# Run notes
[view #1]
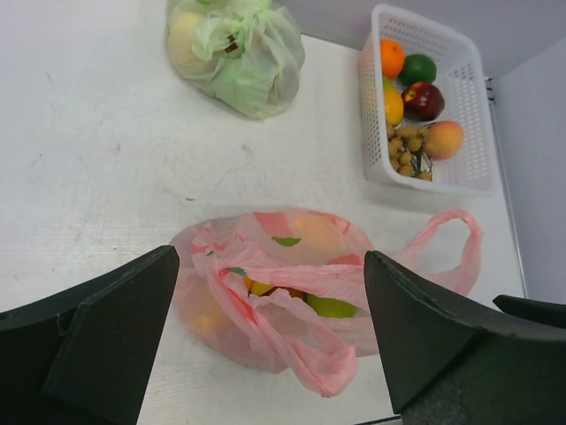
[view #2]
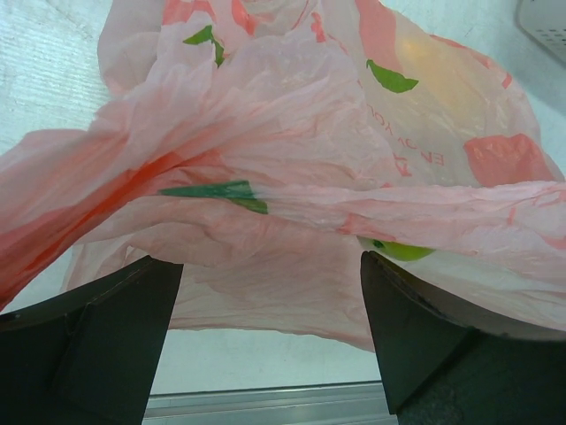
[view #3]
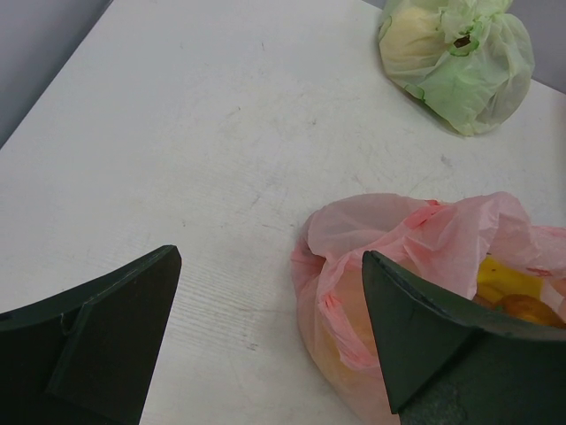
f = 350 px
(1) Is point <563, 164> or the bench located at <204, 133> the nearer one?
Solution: The bench located at <204, 133>.
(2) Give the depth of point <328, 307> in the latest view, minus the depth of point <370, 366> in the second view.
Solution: -5.4 inches.
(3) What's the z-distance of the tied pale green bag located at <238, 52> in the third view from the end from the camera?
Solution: Roughly 19.9 inches.
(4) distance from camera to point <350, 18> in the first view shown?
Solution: Roughly 26.5 inches.
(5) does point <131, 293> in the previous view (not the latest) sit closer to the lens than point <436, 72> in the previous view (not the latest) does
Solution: Yes.
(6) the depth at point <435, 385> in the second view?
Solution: Roughly 3.0 inches.
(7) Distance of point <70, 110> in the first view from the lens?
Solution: Roughly 19.0 inches.
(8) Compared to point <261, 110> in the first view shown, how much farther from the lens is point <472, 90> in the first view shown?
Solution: Roughly 4.8 inches.
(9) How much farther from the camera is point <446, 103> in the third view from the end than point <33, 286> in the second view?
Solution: 19.9 inches.
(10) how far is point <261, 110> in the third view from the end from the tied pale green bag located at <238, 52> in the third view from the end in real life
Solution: Roughly 3.8 inches.
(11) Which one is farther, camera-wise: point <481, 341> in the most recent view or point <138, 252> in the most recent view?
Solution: Point <138, 252> in the most recent view.
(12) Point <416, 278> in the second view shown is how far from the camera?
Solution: Roughly 4.3 inches.
